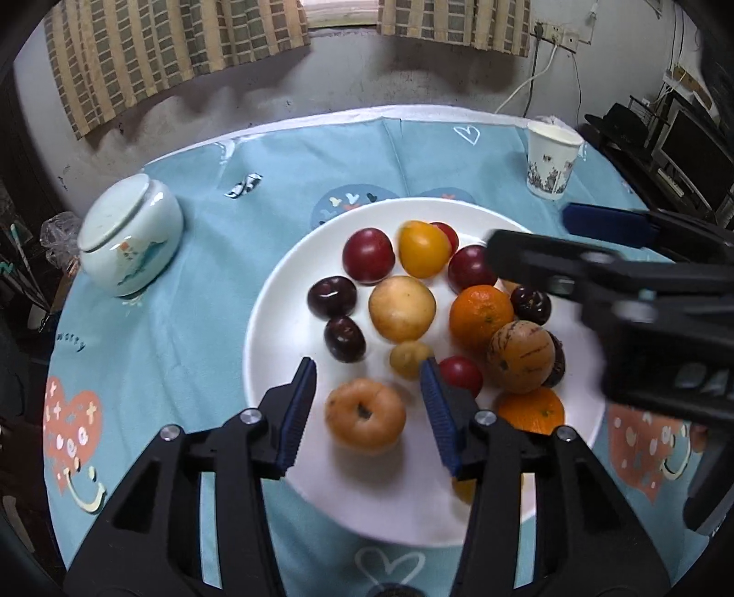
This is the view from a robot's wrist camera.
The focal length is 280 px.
- true width of the dark mottled fruit at (342, 334): 2.3 centimeters.
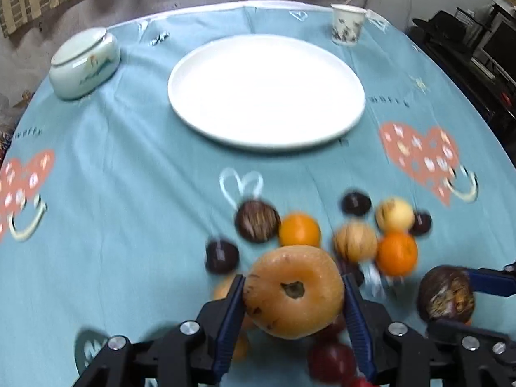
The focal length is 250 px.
- true width of the dark fruit at (222, 256): 2.7 centimeters.
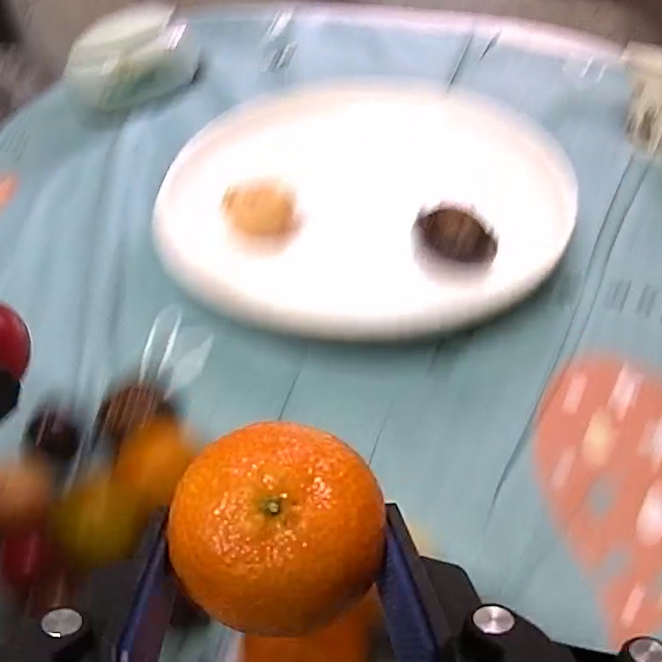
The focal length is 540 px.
- true width of the orange at (275, 532): 4.2 centimeters.
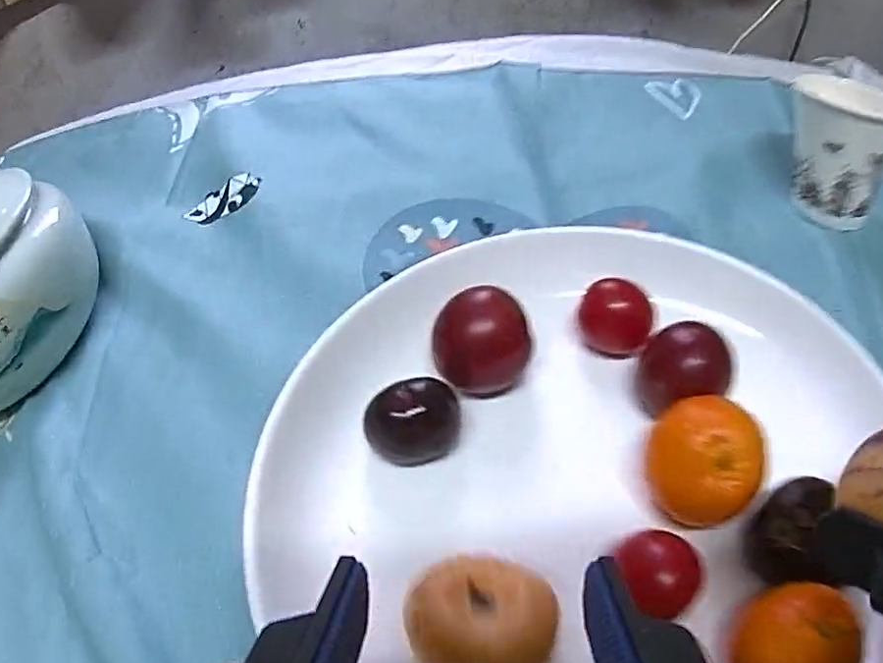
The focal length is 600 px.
- true width of the wrinkled dark purple fruit at (410, 419): 3.4 centimeters.
